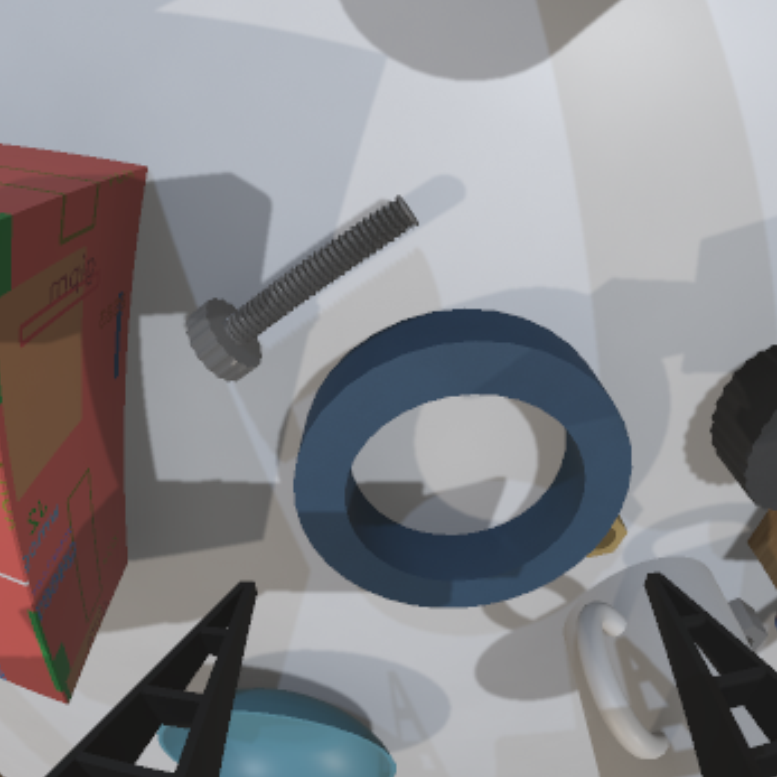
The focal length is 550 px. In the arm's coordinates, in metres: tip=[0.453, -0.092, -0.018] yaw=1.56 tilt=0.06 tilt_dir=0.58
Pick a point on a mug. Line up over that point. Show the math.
Mug: pixel (646, 695)
Where the gripper would land: (436, 437)
Gap right in the image ~ 0.078 m
Gap up in the image ~ -0.080 m
Image right, in the arm's axes = (cos(yaw), sin(yaw)) = (cos(1.56), sin(1.56)) = (0.011, 1.000)
Image up, in the arm's axes = (-sin(yaw), cos(yaw)) = (-1.000, 0.011)
Move = gap right * image right + gap up * image up = 0.078 * (0.011, 1.000) + (-0.080) * (-1.000, 0.011) = (0.081, 0.077) m
Target = tip + move = (0.453, -0.092) + (0.081, 0.077) = (0.534, -0.015) m
Distance to move = sqrt(0.081**2 + 0.077**2) = 0.112 m
Lined up already (within 0.02 m)? 0.112 >= 0.02, so no
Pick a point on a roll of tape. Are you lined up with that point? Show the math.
Roll of tape: pixel (435, 370)
Where the gripper would land: (436, 437)
Gap right in the image ~ -0.002 m
Gap up in the image ~ 0.038 m
Image right, in the arm's axes = (cos(yaw), sin(yaw)) = (cos(1.56), sin(1.56)) = (0.011, 1.000)
Image up, in the arm's axes = (-sin(yaw), cos(yaw)) = (-1.000, 0.011)
Move = gap right * image right + gap up * image up = -0.002 * (0.011, 1.000) + 0.038 * (-1.000, 0.011) = (-0.038, -0.002) m
Target = tip + move = (0.453, -0.092) + (-0.038, -0.002) = (0.415, -0.094) m
Distance to move = sqrt((-0.038)**2 + (-0.002)**2) = 0.038 m
Lined up (within 0.02 m)? 0.038 >= 0.02, so no
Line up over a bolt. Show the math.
Bolt: pixel (233, 332)
Where the gripper would land: (436, 437)
Gap right in the image ~ -0.058 m
Gap up in the image ~ 0.047 m
Image right, in the arm's axes = (cos(yaw), sin(yaw)) = (cos(1.56), sin(1.56)) = (0.011, 1.000)
Image up, in the arm's axes = (-sin(yaw), cos(yaw)) = (-1.000, 0.011)
Move = gap right * image right + gap up * image up = -0.058 * (0.011, 1.000) + 0.047 * (-1.000, 0.011) = (-0.048, -0.057) m
Target = tip + move = (0.453, -0.092) + (-0.048, -0.057) = (0.405, -0.149) m
Distance to move = sqrt((-0.048)**2 + (-0.057)**2) = 0.075 m
Lined up already (within 0.02 m)? 0.075 >= 0.02, so no
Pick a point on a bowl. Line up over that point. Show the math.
Bowl: pixel (294, 749)
Where the gripper would land: (436, 437)
Gap right in the image ~ -0.085 m
Gap up in the image ~ -0.237 m
Image right, in the arm's axes = (cos(yaw), sin(yaw)) = (cos(1.56), sin(1.56)) = (0.011, 1.000)
Image up, in the arm's axes = (-sin(yaw), cos(yaw)) = (-1.000, 0.011)
Move = gap right * image right + gap up * image up = -0.085 * (0.011, 1.000) + (-0.237) * (-1.000, 0.011) = (0.236, -0.088) m
Target = tip + move = (0.453, -0.092) + (0.236, -0.088) = (0.689, -0.180) m
Distance to move = sqrt(0.236**2 + (-0.088)**2) = 0.252 m
Lined up already (within 0.02 m)? 0.252 >= 0.02, so no
